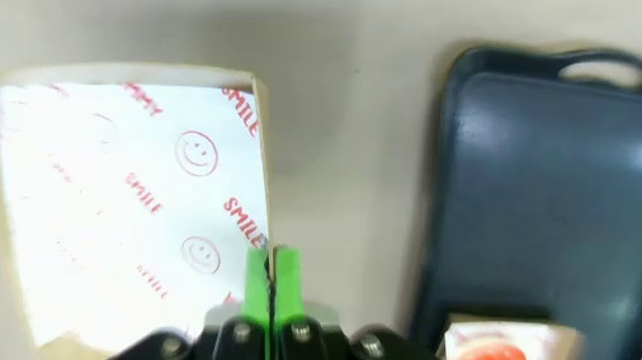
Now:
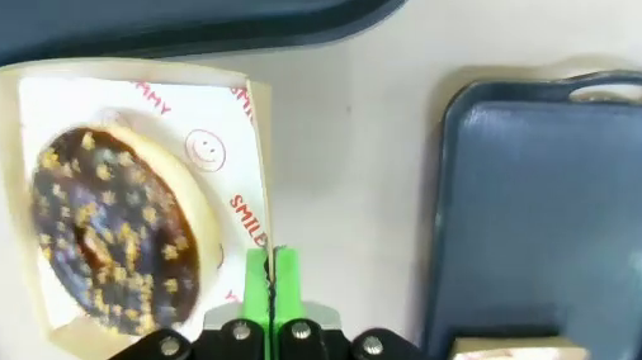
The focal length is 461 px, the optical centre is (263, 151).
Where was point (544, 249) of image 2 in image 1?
[538, 225]
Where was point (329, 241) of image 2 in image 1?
[329, 203]
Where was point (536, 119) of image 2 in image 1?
[531, 94]
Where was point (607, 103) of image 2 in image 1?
[598, 84]
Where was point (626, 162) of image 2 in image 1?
[617, 145]
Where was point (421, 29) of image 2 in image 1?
[427, 2]
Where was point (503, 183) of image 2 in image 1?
[499, 154]
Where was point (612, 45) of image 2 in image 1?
[603, 31]
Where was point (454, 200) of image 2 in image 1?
[453, 168]
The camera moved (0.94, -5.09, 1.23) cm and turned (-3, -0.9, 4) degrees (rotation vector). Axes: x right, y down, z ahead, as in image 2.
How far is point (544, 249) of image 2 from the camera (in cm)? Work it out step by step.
In image 1: (538, 225)
Lens distortion: too large to triangulate
Estimated depth ≈ 31.9 cm
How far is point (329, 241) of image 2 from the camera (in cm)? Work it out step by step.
In image 1: (329, 203)
Lens distortion: small
With the camera's turn undone = (329, 203) rotated by (3, 0.9, -4) degrees = (339, 174)
Disparity in y = 174 − 241 = -67 px
Pixels from centre = 174 − 151 = 23 px
Depth = (focal length × move down − pixels from centre × move ahead) / disparity = (461 × (-5.09) − 23 × 1.23) / (-67) = (-2346.49 − 28.29) / (-67) = -2374.78 / (-67) = 35.4 cm
